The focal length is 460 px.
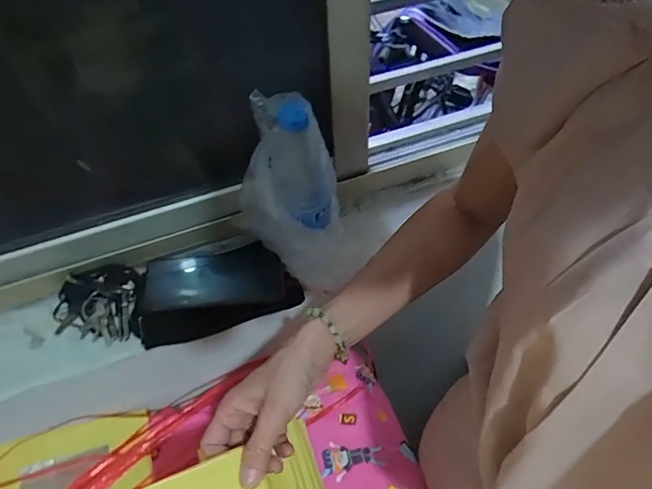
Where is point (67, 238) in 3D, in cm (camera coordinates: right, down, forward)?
(-30.5, -0.7, 54.4)

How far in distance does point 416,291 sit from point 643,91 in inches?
10.87

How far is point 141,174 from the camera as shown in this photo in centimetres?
60.6

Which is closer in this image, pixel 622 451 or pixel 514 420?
pixel 622 451

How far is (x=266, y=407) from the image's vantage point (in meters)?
0.365

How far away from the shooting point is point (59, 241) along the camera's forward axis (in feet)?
1.782

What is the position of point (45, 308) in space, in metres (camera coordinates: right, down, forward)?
(-0.353, 0.081, 0.583)

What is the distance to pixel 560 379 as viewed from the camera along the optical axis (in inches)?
8.85

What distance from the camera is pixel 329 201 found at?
1.809ft

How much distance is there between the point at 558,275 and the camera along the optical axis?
22.8cm

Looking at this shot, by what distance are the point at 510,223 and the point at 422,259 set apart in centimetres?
15.3

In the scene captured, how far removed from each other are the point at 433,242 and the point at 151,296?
376mm

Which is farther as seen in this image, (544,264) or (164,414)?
(164,414)

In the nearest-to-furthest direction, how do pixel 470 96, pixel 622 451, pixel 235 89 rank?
1. pixel 622 451
2. pixel 235 89
3. pixel 470 96

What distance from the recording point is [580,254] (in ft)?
0.727

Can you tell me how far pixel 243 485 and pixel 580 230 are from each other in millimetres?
300

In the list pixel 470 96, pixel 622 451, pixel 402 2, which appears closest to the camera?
pixel 622 451

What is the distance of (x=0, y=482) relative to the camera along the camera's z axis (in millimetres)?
570

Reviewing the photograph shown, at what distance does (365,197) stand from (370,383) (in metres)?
0.264

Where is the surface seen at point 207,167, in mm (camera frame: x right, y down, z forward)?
(-165, -108, 646)

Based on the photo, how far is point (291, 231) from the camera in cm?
54.6

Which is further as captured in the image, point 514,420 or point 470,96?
point 470,96

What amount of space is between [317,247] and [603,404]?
39.6 cm
